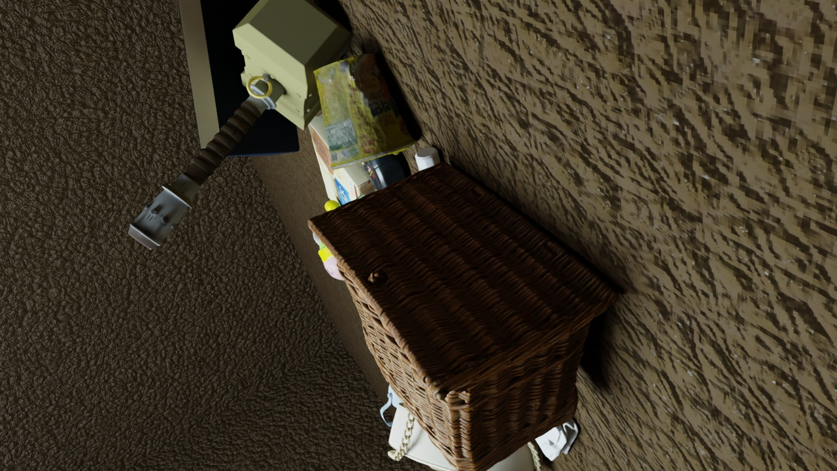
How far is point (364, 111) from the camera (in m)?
0.609
